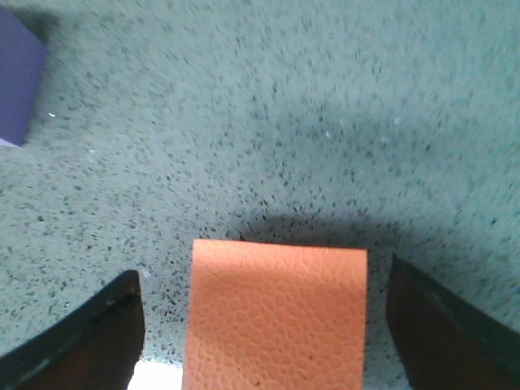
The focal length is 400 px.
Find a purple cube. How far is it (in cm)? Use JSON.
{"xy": [22, 53], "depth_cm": 20.6}
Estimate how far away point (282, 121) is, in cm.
21.1
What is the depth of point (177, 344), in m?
0.19
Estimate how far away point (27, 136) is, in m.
0.22
